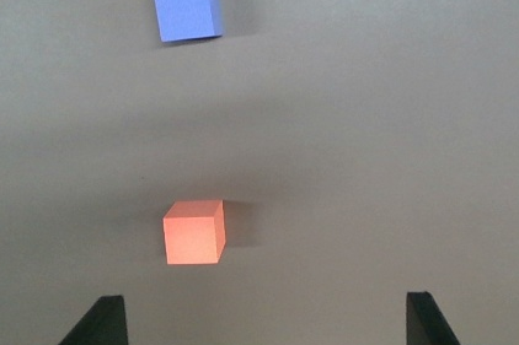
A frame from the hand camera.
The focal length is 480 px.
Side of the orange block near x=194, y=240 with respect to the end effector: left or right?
Left

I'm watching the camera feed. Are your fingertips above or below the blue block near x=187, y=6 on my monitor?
Below

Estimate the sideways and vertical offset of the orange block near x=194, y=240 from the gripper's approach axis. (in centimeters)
Left 10.9 centimeters / down 12.1 centimeters

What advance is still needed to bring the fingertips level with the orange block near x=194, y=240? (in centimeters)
39.5 centimeters

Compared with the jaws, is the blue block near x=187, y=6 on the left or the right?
Left

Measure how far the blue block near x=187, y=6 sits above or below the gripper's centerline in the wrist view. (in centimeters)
Up 14.9 centimeters

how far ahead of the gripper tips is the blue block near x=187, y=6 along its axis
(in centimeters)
36.8 centimeters

